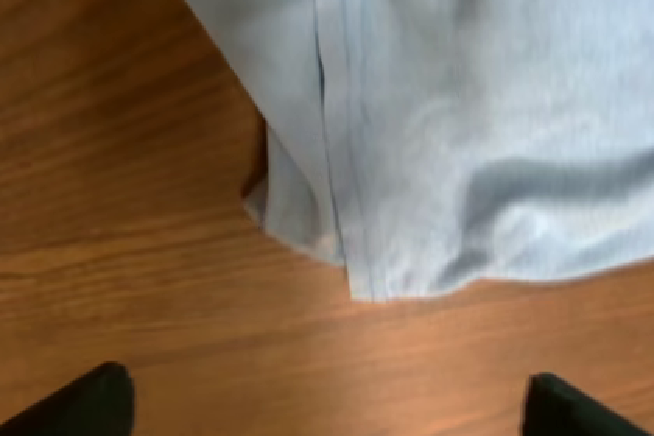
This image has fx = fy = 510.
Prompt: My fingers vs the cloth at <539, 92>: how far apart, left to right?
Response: Right by 0.076 m

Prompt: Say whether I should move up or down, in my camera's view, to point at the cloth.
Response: Up

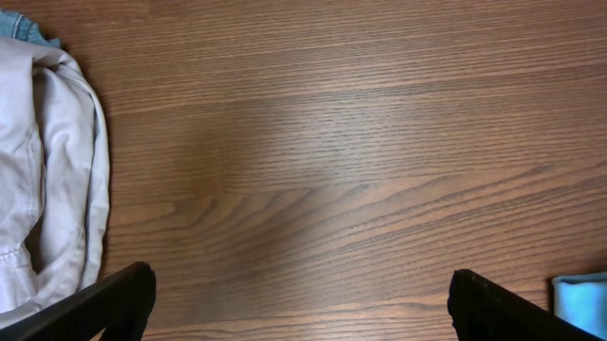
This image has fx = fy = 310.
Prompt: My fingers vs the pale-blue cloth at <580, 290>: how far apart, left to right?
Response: Right by 0.278 m

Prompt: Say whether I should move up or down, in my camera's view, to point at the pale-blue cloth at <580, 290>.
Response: Down

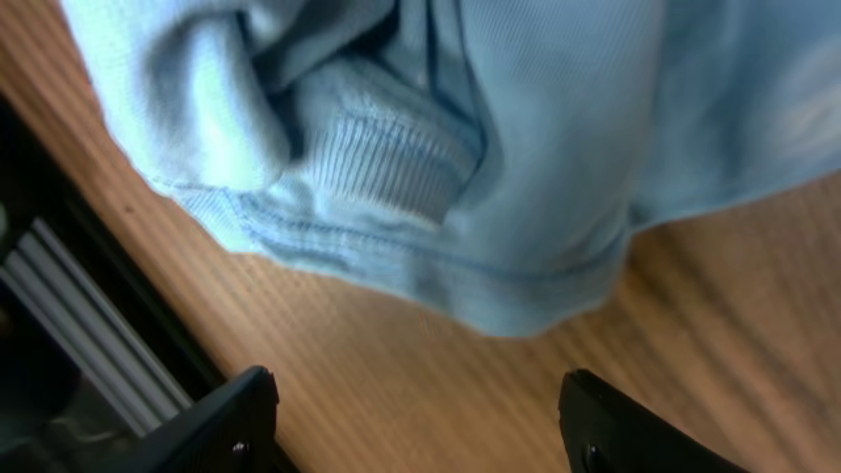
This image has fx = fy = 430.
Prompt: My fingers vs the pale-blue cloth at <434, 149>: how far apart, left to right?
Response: Right by 0.004 m

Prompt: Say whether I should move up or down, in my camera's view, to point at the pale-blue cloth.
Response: Up

